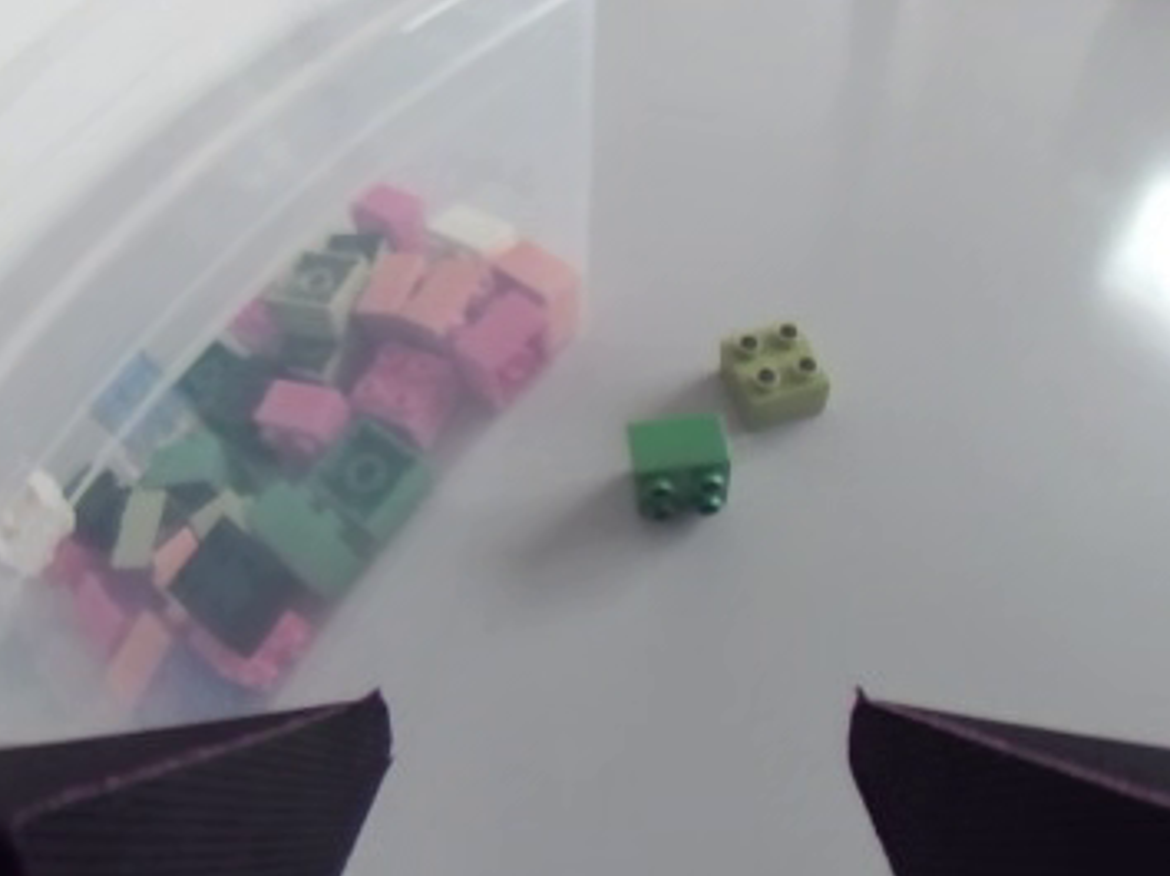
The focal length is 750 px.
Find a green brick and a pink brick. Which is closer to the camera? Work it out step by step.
Green brick: pixel (682, 444), depth ≈ 23.8 cm
Pink brick: pixel (408, 381), depth ≈ 21.5 cm
Compare the depths: 21.5 < 23.8
Closer: pink brick
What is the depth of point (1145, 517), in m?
0.246
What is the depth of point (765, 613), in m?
0.245
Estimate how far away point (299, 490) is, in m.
0.197
